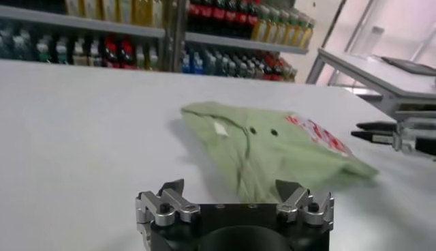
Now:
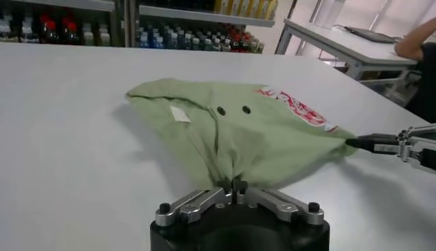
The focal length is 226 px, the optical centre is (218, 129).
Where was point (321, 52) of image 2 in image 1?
[355, 81]
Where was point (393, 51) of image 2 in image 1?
[433, 84]
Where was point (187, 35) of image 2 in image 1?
[224, 59]
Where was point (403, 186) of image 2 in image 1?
[419, 215]
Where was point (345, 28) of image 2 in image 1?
[381, 58]
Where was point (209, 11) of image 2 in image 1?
[246, 39]
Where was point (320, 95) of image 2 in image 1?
[345, 123]
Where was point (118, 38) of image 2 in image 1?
[164, 59]
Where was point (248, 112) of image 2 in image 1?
[276, 135]
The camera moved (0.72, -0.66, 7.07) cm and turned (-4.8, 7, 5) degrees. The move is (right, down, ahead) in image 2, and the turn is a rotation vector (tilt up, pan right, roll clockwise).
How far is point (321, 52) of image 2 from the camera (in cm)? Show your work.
Match in image 1: (355, 81)
Lens distortion: small
Without the rotation = (355, 81) rotated by (4.8, -7, -5) degrees = (317, 54)
Shift in x = 317 − 321 = -4 px, too small to triangulate
Estimated depth ≈ 282.4 cm
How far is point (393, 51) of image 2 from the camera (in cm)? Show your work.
Match in image 1: (433, 84)
Lens distortion: small
Without the rotation = (433, 84) rotated by (4.8, -7, -5) degrees = (385, 53)
Shift in x = 385 − 393 = -8 px, too small to triangulate
Estimated depth ≈ 127.3 cm
